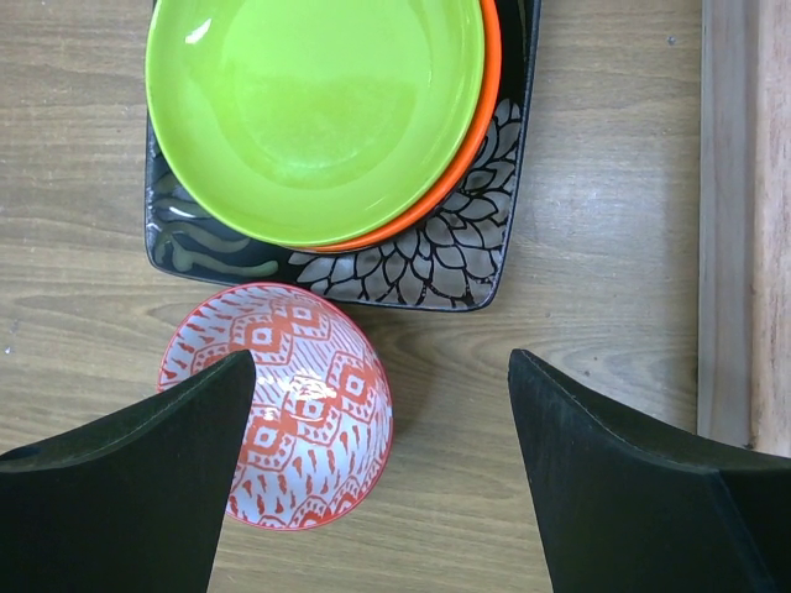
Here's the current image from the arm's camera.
Prompt: How deep is the black square floral plate at pixel (443,264) relative to the fingertips, in the gripper's pointing direction in inches?
Response: About 3 inches

Prompt: How far is the orange plate at pixel (492,61) from the end effector fingertips in inches?
Response: About 5 inches

Prompt: How far away does the lime-green plate at pixel (309,117) sit from the point where this was shot in inches?
Response: About 9 inches

Prompt: Does the red-patterned bowl at pixel (319,425) lie on the left-hand or right-hand side of the gripper?
Response: Left

